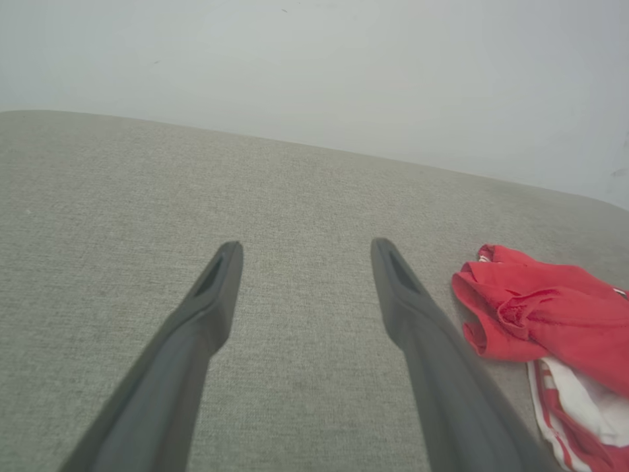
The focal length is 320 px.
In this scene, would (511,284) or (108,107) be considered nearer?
(511,284)

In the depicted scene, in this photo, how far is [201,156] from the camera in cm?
37.5

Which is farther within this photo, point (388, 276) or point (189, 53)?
point (189, 53)

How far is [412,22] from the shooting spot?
1.787 feet

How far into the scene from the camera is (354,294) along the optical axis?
24.3 cm

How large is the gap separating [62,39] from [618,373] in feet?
2.679

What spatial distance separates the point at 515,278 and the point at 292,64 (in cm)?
51.6

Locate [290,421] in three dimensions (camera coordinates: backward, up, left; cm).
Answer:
(-17.3, -9.8, 1.3)

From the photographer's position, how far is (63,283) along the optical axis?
0.663 ft

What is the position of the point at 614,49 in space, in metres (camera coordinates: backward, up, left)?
(-0.586, 0.369, -0.594)

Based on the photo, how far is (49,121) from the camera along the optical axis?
0.390m

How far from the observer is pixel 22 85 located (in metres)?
0.571

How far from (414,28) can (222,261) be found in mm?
625

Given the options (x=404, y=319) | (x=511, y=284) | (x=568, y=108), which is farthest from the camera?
(x=568, y=108)

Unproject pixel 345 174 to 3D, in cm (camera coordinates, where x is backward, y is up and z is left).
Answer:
(-40.2, 7.7, -3.9)

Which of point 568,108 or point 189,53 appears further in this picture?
point 568,108

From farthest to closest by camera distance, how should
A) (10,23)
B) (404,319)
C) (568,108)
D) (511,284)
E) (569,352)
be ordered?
1. (568,108)
2. (10,23)
3. (511,284)
4. (569,352)
5. (404,319)

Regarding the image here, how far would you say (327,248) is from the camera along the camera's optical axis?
0.902 feet

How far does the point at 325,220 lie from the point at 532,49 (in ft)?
1.946

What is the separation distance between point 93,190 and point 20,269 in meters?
0.097

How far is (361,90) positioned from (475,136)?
27.2cm

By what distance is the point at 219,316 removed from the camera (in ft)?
0.270

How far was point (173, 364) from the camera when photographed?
2.60 inches
